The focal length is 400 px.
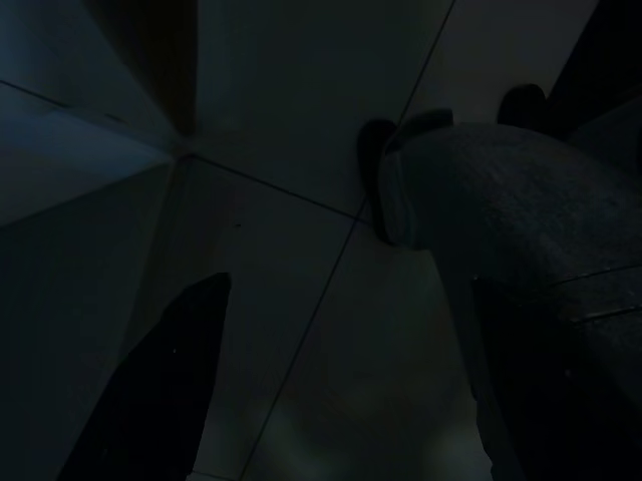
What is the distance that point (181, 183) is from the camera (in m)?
0.564

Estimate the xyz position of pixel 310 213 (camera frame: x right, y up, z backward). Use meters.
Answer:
(-0.016, 0.038, -0.602)

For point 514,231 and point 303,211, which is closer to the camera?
point 514,231

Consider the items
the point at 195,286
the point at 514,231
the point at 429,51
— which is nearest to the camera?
the point at 195,286

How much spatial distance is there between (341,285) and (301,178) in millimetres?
177

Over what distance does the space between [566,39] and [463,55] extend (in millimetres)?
142

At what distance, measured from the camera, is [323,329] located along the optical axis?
0.650m

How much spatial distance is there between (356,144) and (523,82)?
24.7cm

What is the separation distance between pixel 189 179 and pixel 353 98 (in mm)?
256

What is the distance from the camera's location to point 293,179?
0.588 m

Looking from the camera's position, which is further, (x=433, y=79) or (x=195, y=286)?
(x=433, y=79)

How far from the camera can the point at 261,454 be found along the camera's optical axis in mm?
718

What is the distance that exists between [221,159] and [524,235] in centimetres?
49.4

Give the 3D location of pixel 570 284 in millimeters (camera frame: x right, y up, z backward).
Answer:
(72, -13, -115)

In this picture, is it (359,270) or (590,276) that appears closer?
(590,276)

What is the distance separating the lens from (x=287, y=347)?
0.661m

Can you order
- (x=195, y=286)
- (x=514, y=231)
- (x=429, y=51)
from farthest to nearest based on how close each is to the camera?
(x=429, y=51)
(x=514, y=231)
(x=195, y=286)

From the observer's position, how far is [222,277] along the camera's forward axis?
4.17 inches

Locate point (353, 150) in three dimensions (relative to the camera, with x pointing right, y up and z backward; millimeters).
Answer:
(47, 127, -580)

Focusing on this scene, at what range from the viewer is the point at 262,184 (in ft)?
1.912

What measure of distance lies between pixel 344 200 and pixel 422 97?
0.182 m

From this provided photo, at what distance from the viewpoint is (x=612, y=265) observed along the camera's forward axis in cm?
11.6

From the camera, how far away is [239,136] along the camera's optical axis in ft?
1.839
